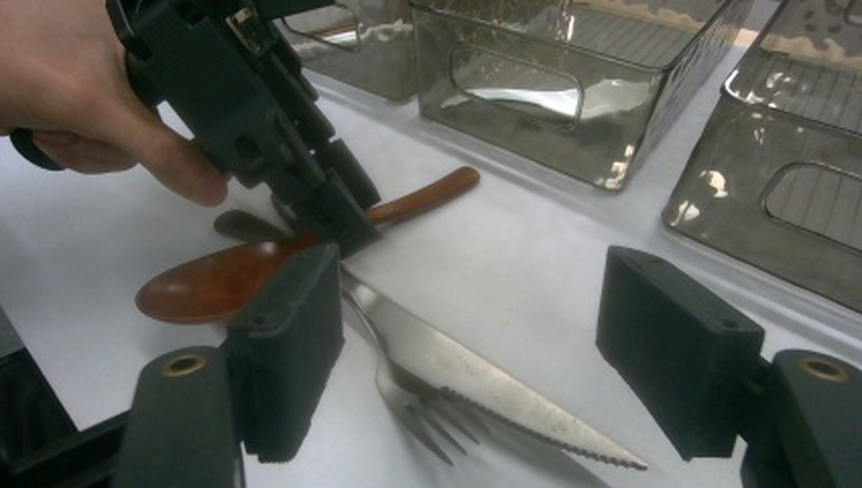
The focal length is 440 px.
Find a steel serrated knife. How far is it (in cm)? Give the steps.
Location: (456, 371)
Edges: (471, 403), (494, 367)
Apparent size = sqrt((494 - 471)^2 + (403 - 367)^2) = 43 px
Real size: about 1.6 cm
Distance = focal length * real size / apparent size = 440 * 1.6 / 43 = 16.4 cm
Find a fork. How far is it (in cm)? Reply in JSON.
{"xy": [417, 405], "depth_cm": 17.3}
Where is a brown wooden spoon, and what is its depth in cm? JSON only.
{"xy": [198, 293], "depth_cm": 19.1}
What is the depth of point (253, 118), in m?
0.150
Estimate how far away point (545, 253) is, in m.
0.228
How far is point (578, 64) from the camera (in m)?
0.218
